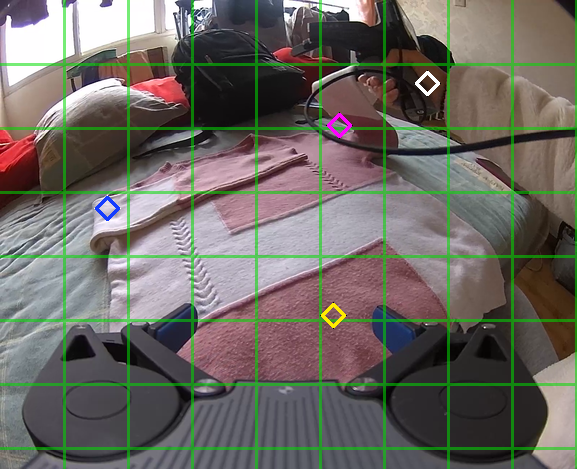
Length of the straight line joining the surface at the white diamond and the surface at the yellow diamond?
approximately 29.7 cm
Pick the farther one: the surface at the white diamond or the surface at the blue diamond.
the surface at the blue diamond
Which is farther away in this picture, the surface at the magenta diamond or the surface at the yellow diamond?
the surface at the magenta diamond
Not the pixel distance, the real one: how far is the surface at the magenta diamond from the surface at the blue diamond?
approximately 60.7 cm
